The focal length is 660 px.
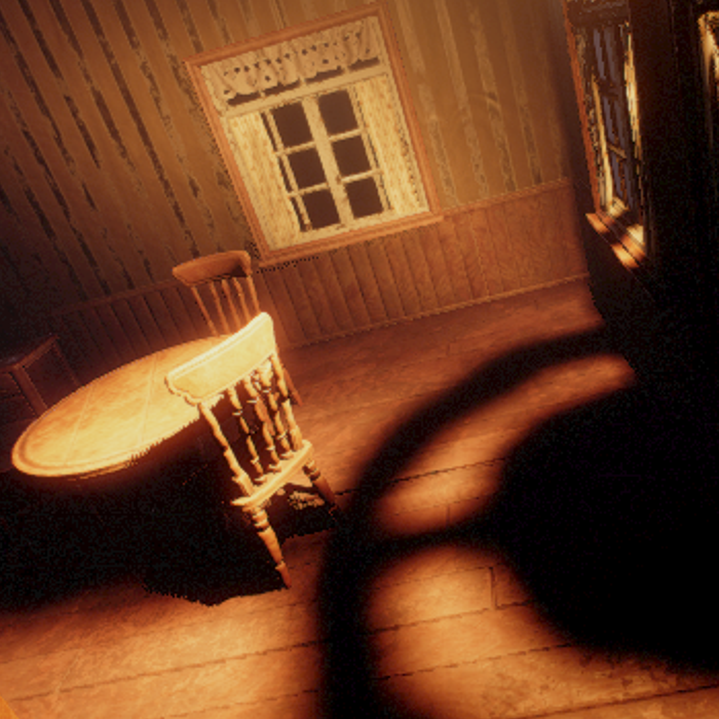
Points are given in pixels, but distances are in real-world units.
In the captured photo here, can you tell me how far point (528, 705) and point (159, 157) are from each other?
4.83 metres

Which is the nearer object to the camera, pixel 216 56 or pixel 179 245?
pixel 216 56

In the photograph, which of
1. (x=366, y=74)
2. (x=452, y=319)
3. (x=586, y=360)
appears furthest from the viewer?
(x=452, y=319)

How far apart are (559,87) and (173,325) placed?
12.6 feet

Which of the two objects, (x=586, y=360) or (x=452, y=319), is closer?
(x=586, y=360)

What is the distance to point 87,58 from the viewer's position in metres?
5.25

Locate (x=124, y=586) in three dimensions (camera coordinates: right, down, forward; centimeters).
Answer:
(-121, 119, 368)

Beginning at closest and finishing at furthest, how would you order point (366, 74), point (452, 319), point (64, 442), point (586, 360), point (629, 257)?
point (629, 257)
point (64, 442)
point (586, 360)
point (366, 74)
point (452, 319)

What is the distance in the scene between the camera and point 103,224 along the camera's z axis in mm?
5827

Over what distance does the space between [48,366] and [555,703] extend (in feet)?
17.3

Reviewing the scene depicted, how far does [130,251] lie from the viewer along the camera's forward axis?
19.4 ft

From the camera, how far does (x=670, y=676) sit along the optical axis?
2.13 meters

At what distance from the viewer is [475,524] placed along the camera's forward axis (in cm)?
315

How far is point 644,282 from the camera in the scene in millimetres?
2959

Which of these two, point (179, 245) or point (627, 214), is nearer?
point (627, 214)

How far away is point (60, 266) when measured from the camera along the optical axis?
604cm

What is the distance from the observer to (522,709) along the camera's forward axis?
2232 millimetres

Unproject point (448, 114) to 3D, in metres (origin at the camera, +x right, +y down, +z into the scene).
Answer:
(0.72, -1.92, 5.05)

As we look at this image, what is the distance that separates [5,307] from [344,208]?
317 cm

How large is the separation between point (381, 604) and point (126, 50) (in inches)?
176

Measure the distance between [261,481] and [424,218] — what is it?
299 cm

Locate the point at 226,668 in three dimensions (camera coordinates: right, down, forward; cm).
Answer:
(-54, 130, 290)

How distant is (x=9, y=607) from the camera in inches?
152
